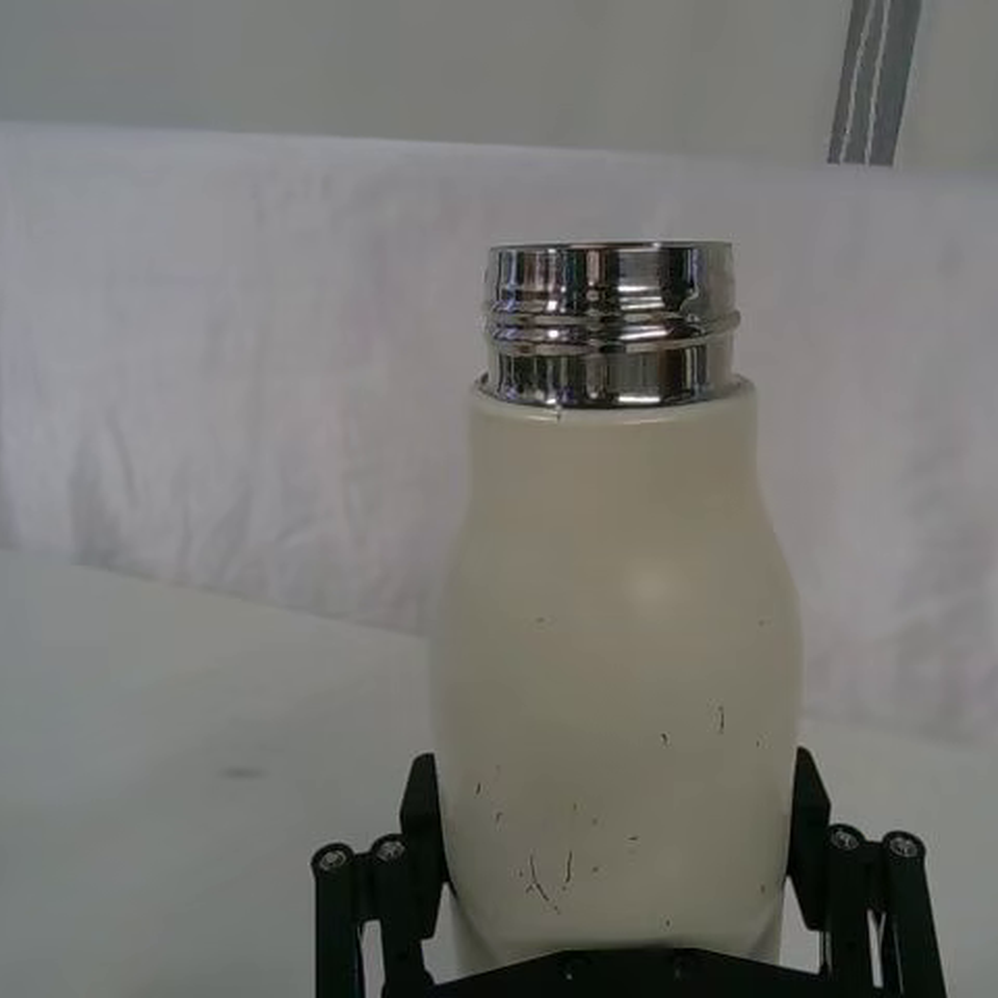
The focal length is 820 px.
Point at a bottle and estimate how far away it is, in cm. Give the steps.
Location: (618, 635)
Edges: (600, 243), (625, 945)
Span in pixels = sqrt((625 - 600)^2 + (945 - 243)^2) = 702 px
Physical span: about 11.2 cm
Depth = focal length * physical span / span in pixels = 820 * 11.2 / 702 = 13.1 cm
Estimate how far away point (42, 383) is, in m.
0.637
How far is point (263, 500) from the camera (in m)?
0.612
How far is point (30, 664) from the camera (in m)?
0.466
